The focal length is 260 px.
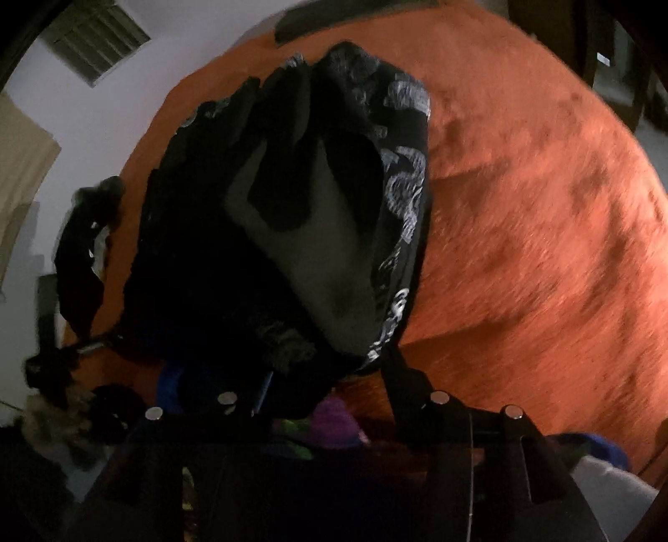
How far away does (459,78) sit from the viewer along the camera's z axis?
20.6 centimetres

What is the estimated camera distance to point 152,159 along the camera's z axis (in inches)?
18.44

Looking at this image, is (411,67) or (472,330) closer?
(472,330)

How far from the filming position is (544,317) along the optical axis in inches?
4.32

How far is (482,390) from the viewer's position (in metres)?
0.112

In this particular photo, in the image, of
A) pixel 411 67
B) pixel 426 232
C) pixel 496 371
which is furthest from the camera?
pixel 411 67

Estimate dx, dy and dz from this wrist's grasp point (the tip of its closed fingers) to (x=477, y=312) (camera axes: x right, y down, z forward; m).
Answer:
(0.080, -0.018, 0.000)

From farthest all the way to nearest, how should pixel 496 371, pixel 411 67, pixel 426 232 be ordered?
pixel 411 67 > pixel 426 232 > pixel 496 371

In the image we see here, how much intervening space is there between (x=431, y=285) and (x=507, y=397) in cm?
8.1

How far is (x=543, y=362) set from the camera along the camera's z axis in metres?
0.101

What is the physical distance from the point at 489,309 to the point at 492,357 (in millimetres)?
28

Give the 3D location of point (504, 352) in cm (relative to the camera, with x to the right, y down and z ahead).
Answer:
(9.3, 4.0, 11.5)

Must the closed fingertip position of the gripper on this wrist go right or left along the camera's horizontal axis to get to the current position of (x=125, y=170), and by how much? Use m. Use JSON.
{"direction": "left", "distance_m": 0.729}

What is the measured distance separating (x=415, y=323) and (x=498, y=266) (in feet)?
0.205

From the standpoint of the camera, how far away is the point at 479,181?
15.6 cm

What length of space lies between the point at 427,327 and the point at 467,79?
0.288 metres

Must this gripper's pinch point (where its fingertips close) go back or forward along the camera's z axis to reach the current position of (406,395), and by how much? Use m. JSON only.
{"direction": "back", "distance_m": 0.051}

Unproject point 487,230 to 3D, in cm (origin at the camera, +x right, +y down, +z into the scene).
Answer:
(9.8, -3.1, 14.1)

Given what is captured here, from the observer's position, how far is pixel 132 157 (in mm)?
650

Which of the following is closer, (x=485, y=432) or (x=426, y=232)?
(x=485, y=432)

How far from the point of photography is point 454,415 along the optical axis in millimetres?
64

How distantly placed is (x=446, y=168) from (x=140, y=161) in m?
0.793

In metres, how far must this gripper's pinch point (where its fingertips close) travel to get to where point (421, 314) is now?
0.053

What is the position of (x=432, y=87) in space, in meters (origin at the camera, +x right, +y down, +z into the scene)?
(0.111, -0.217, 0.215)

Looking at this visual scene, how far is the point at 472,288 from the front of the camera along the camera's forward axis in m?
0.135

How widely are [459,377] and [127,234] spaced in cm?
52.1

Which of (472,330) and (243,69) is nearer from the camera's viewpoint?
(472,330)
